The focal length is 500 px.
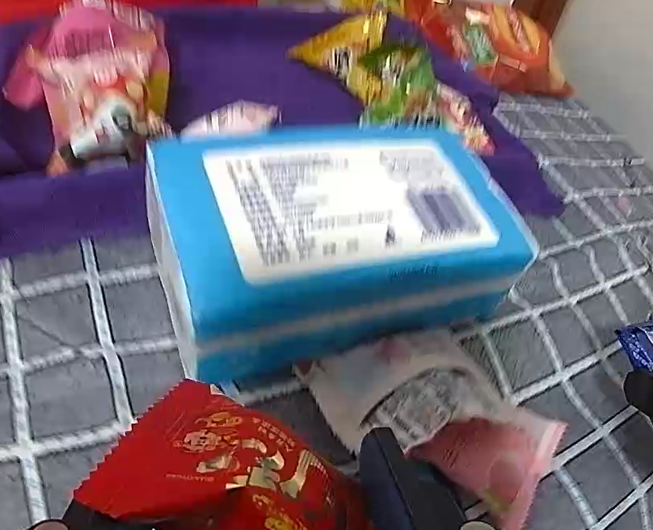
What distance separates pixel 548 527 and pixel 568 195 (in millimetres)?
260

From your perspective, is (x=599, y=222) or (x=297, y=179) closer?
(x=297, y=179)

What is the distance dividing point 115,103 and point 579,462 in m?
0.281

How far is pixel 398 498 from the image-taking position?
87 mm

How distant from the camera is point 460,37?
1.345 feet

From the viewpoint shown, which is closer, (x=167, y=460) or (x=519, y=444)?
(x=167, y=460)

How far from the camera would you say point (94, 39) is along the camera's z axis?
0.808 ft

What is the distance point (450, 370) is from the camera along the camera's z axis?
18.1cm

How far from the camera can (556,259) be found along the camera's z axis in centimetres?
30.1

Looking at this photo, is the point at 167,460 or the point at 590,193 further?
the point at 590,193

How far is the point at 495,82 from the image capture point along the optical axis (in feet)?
1.419

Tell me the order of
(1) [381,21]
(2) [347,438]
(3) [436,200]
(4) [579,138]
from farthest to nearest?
1. (4) [579,138]
2. (1) [381,21]
3. (3) [436,200]
4. (2) [347,438]

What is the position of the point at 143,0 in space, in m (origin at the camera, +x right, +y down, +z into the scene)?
(-0.139, -0.218, 0.341)

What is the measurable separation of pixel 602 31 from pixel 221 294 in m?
0.709

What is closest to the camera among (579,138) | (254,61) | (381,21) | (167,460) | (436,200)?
(167,460)

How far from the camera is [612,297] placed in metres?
0.294

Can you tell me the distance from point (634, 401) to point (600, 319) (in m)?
0.086

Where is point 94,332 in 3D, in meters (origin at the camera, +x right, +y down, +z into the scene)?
(-0.096, 0.027, 0.190)

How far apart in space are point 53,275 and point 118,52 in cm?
12.7

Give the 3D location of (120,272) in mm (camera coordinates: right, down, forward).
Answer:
(-93, 2, 213)

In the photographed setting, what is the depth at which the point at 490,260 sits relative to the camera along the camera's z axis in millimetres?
201

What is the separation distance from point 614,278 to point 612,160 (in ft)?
0.659

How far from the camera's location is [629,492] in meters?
0.199
